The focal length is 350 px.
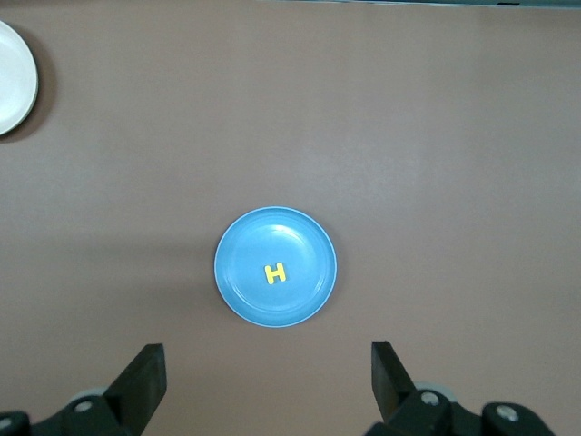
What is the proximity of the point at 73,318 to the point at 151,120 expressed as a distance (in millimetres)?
362

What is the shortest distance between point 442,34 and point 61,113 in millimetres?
649

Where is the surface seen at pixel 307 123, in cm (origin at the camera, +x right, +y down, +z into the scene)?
(2.5, -15.9, 58.4)

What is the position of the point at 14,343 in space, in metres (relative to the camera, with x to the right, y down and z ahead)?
(-0.476, 0.212, 0.595)

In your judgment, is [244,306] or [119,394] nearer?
[119,394]

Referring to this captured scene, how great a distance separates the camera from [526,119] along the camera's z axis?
0.584 meters

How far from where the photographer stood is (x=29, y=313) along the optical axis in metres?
0.593

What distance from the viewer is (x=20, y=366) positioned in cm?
59.7

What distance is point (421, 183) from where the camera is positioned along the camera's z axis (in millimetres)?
588

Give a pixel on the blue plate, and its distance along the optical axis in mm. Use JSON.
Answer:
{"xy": [300, 232], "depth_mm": 581}

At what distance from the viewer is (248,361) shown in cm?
59.8

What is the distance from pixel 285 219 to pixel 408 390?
471 millimetres

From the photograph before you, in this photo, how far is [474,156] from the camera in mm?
587

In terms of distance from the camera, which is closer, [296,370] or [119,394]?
[119,394]

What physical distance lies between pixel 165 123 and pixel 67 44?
20.7 cm

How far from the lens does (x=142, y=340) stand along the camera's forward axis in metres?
0.597

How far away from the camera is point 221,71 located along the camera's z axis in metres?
0.580
